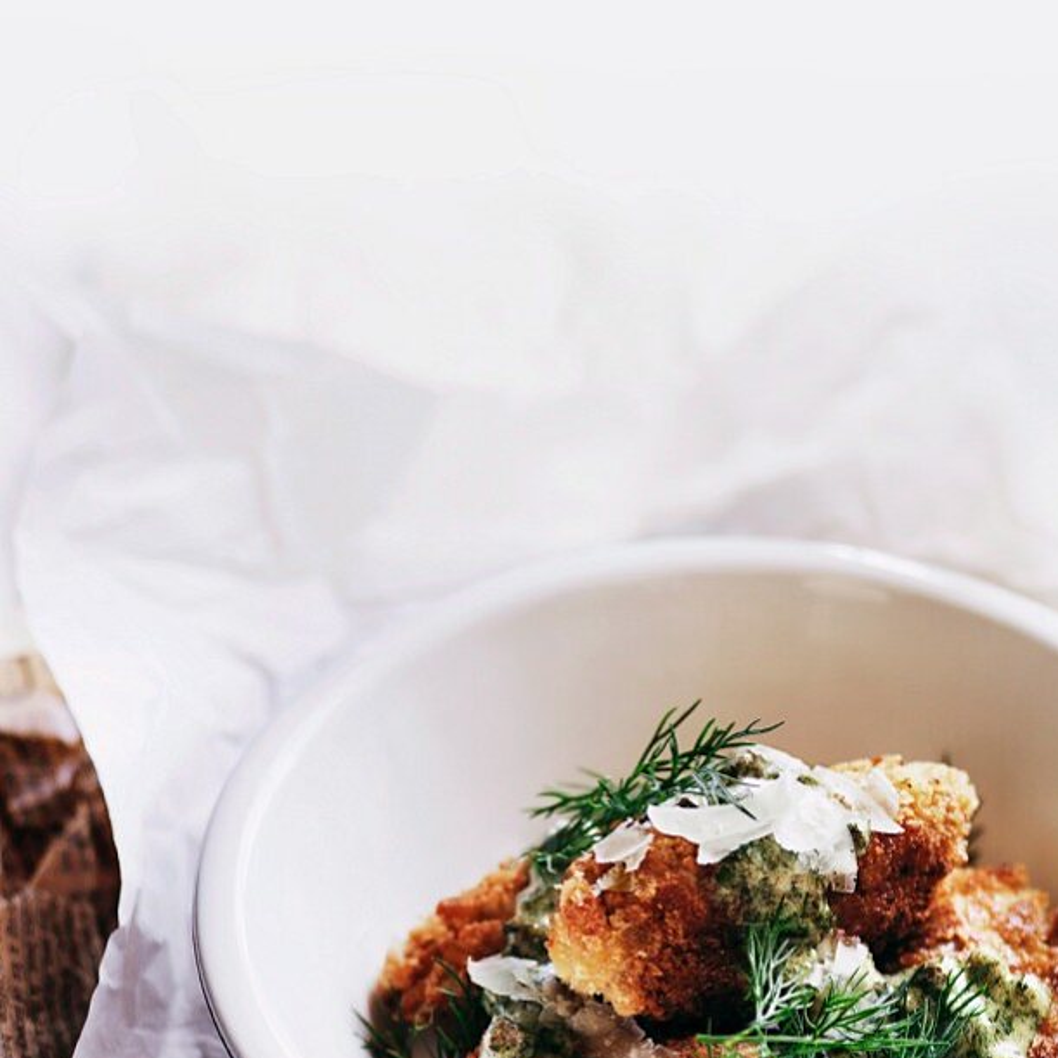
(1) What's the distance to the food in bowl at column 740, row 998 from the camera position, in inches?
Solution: 18.3 in.
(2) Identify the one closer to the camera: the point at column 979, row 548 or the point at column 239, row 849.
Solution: The point at column 239, row 849.
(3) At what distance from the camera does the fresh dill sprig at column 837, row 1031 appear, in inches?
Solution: 18.1 in.
